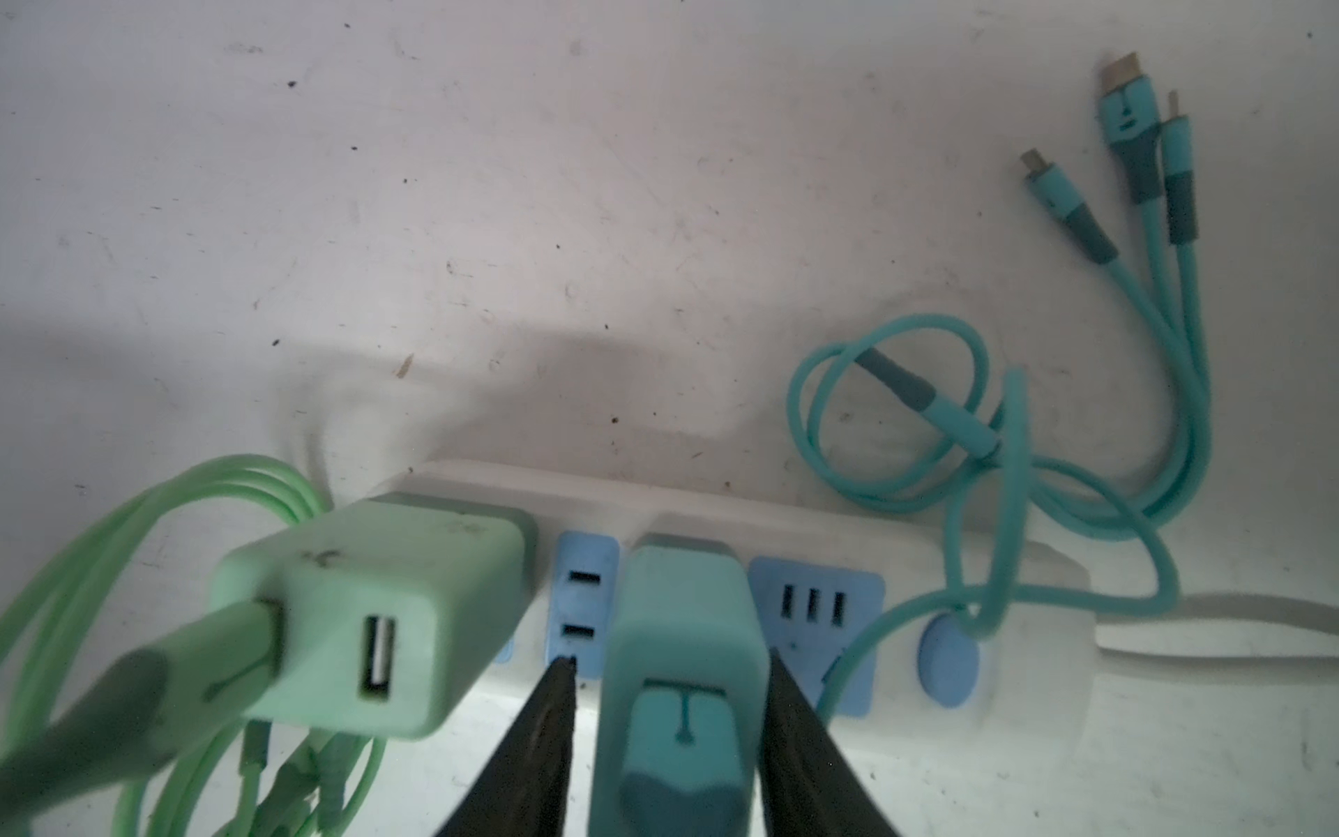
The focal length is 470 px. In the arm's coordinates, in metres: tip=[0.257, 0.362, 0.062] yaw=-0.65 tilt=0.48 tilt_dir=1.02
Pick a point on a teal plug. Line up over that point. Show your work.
Teal plug: pixel (685, 664)
Where the gripper would land: (662, 679)
Gap right in the image ≈ 0.005 m
Gap up in the image ≈ 0.013 m
Image right, in the arm's axes = (cos(yaw), sin(yaw)) = (cos(-0.65), sin(-0.65)) = (0.796, -0.605)
Image up, in the arm's axes = (-sin(yaw), cos(yaw)) = (0.605, 0.796)
Move = gap right * image right + gap up * image up = 0.005 * (0.796, -0.605) + 0.013 * (0.605, 0.796) = (0.012, 0.007) m
New position = tip + move = (0.257, 0.362) + (0.012, 0.007) = (0.269, 0.369) m
Length of the move = sqrt(0.012^2 + 0.007^2) = 0.014 m
Lined up before moving (within 0.02 m)? 0.014 < 0.02, so yes
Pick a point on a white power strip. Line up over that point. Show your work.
White power strip: pixel (1020, 716)
Where the gripper would land: (662, 679)
Gap right in the image ≈ 0.086 m
Gap up in the image ≈ -0.020 m
Image right, in the arm's axes = (cos(yaw), sin(yaw)) = (cos(-0.65), sin(-0.65)) = (0.796, -0.605)
Image up, in the arm's axes = (-sin(yaw), cos(yaw)) = (0.605, 0.796)
Move = gap right * image right + gap up * image up = 0.086 * (0.796, -0.605) + (-0.020) * (0.605, 0.796) = (0.056, -0.068) m
New position = tip + move = (0.257, 0.362) + (0.056, -0.068) = (0.313, 0.294) m
Length of the move = sqrt(0.056^2 + (-0.068)^2) = 0.088 m
Lined up before moving (within 0.02 m)? 0.088 >= 0.02, so no
